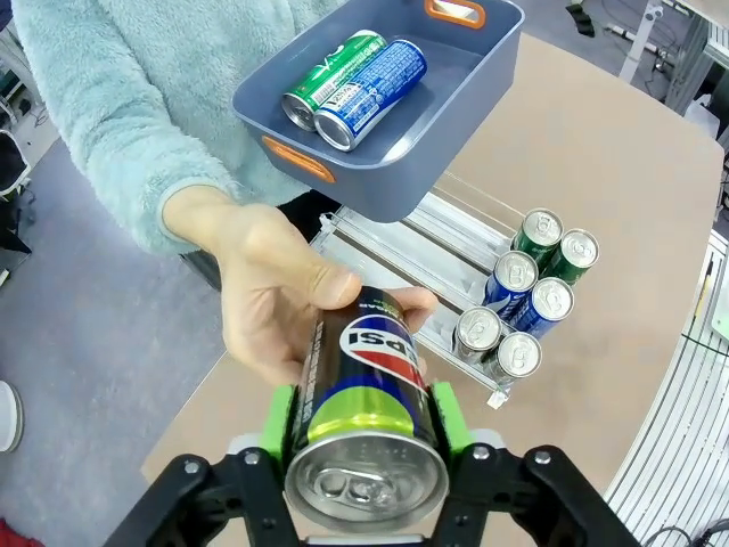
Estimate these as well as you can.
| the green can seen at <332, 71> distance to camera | 38 cm |
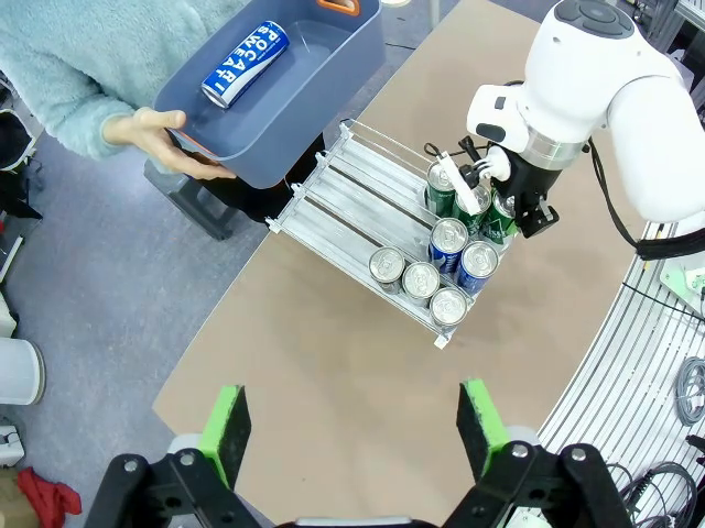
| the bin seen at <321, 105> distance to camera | 47 cm |
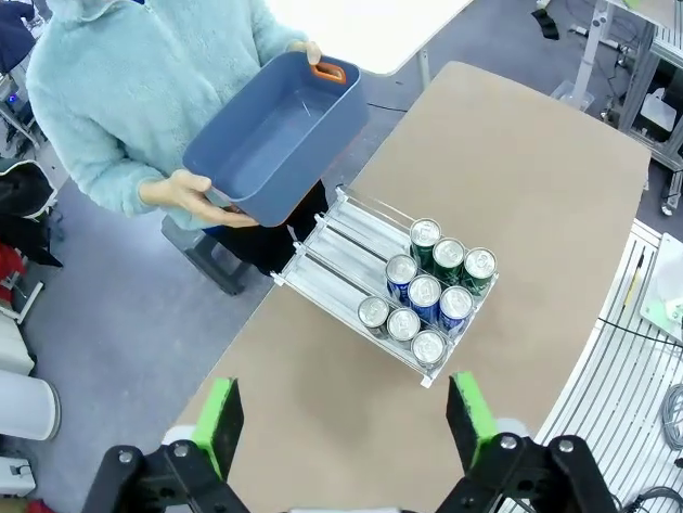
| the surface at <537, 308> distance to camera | 67 cm |
